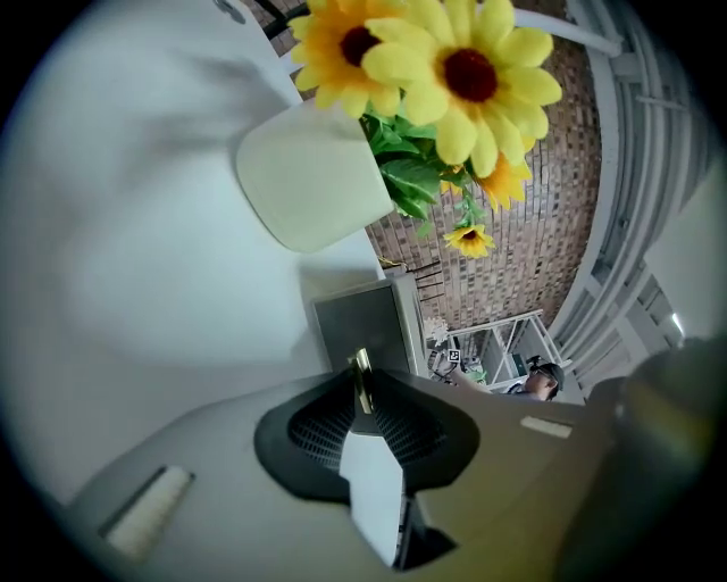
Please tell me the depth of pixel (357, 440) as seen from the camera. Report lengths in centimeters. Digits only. 12.7
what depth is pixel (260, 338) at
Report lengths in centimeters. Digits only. 7.8
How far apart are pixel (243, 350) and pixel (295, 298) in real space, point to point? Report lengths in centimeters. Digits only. 4.8
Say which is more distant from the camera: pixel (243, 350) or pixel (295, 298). pixel (295, 298)
